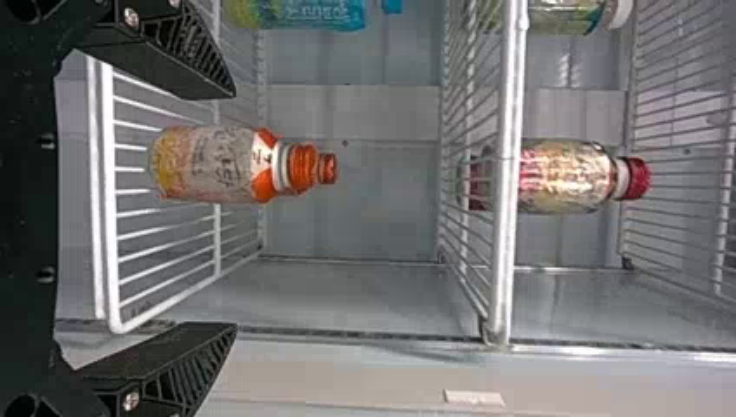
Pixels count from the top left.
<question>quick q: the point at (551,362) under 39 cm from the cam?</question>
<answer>yep</answer>
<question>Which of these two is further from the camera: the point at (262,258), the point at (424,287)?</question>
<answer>point at (262,258)</answer>
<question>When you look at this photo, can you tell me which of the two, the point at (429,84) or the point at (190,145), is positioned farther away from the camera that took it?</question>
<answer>point at (429,84)</answer>
